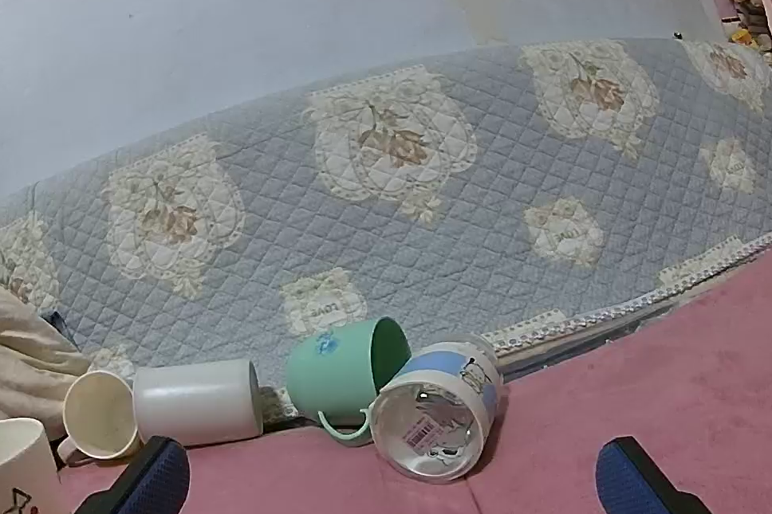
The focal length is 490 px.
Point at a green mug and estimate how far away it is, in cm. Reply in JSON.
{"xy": [338, 370], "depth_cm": 38.4}
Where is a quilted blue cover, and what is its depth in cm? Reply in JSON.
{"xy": [533, 193], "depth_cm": 55.7}
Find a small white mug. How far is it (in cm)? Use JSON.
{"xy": [196, 406], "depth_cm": 39.3}
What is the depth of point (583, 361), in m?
0.416
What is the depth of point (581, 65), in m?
0.578
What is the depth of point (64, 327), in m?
0.546
